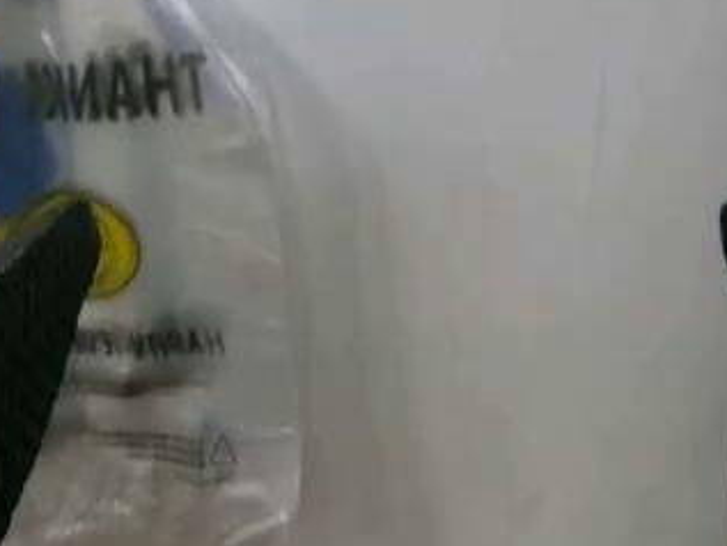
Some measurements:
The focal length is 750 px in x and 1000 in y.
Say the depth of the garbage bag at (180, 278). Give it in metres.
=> 0.51 m from the camera.
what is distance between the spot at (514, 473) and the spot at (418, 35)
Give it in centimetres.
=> Estimated: 27 cm.
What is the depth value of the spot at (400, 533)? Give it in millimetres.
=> Its depth is about 608 mm.
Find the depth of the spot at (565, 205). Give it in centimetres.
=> That's 55 cm.
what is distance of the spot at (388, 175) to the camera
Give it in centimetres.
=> 53 cm, roughly.
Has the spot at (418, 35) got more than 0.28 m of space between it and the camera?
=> yes
